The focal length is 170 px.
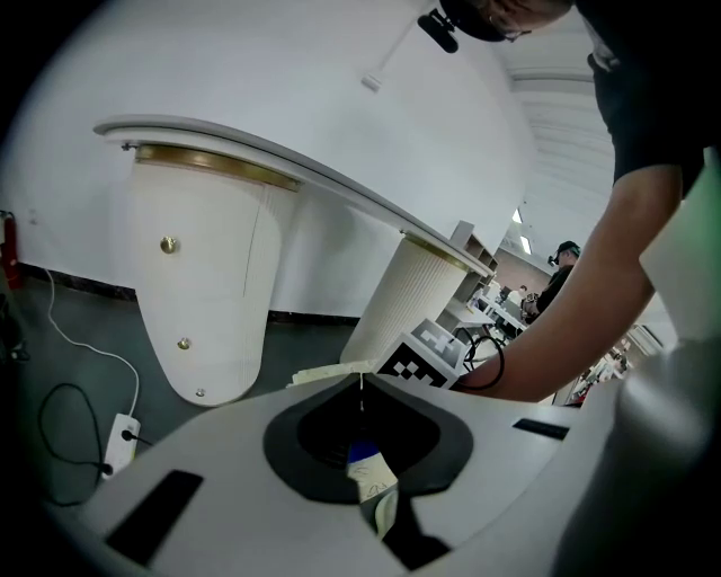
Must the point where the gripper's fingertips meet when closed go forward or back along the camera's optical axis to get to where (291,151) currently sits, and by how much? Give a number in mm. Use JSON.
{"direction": "forward", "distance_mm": 56}

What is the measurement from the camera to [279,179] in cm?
25.6

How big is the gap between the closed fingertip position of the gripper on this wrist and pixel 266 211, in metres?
0.31

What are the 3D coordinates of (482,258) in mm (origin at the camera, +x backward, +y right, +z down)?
(-1374, 1147, -285)

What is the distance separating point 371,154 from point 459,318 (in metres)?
1.11

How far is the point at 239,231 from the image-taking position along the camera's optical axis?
0.815ft

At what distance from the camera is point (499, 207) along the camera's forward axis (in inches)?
49.29

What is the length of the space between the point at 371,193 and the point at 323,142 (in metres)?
0.57

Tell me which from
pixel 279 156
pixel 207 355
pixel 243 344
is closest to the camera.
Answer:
pixel 279 156

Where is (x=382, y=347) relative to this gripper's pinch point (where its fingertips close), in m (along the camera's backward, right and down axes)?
(-0.568, 0.086, 0.189)

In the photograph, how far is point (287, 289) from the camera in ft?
2.83

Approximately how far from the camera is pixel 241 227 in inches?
9.76

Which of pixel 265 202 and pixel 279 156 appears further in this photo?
pixel 265 202

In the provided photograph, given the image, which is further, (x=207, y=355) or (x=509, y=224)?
(x=509, y=224)

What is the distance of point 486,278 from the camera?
1.52 meters

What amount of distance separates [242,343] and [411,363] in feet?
1.47

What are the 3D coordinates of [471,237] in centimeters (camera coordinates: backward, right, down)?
(-112.8, 84.8, -39.5)

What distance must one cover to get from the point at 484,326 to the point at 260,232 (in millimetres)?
1843

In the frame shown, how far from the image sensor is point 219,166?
16.7 cm

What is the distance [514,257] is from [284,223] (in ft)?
18.27

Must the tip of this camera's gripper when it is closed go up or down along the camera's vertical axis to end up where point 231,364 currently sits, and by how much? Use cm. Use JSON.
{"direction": "down", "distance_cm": 16.1}

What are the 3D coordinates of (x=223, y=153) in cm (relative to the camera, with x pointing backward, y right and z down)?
(-14.8, -17.5, -17.5)

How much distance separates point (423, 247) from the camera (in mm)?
533

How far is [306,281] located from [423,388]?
2.847ft

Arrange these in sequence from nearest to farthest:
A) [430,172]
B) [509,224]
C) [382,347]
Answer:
[382,347] < [430,172] < [509,224]

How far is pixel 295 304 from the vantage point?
934 mm

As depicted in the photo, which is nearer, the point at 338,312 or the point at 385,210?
the point at 385,210
